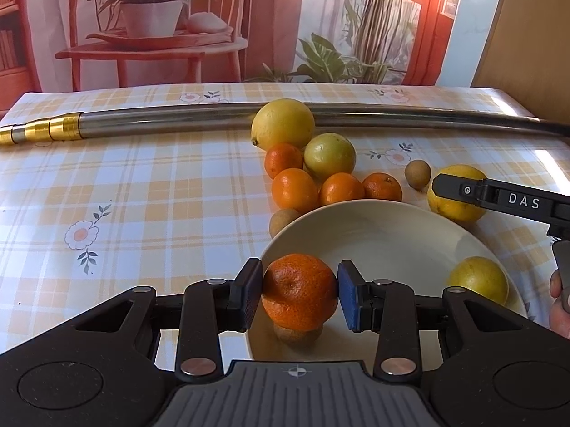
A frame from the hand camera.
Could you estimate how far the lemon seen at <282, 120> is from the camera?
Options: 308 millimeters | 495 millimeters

308 millimeters

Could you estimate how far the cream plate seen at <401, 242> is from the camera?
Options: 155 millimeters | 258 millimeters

258 millimeters

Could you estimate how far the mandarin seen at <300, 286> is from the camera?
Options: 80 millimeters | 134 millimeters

134 millimeters

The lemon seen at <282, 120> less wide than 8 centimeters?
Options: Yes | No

Yes

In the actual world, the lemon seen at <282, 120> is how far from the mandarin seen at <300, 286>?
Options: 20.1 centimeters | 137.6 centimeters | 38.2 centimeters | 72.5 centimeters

20.1 centimeters

